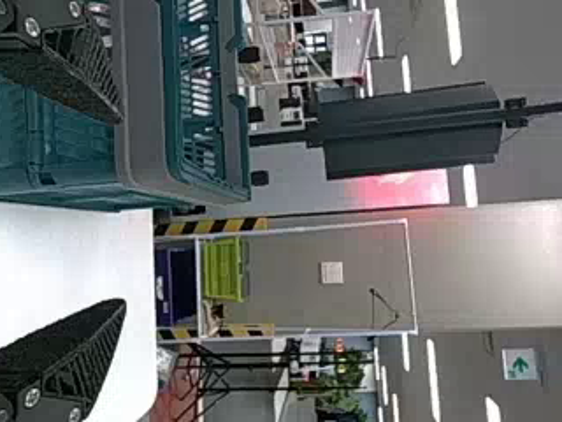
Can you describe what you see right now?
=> My view is turned sideways and shows black gripper fingers near a teal and grey crate on a white surface, with an indoor workspace of bins, racks, stands and ceiling lights behind.
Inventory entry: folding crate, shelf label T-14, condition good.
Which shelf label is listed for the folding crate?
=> The folding crate's shelf label is T-14.
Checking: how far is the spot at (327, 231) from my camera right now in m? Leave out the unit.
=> 2.29
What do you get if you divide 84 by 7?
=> 12
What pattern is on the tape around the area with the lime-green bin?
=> Black and yellow diagonal stripes.
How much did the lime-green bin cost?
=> I can't tell from the photo.
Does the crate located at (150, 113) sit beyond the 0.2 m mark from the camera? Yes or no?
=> yes
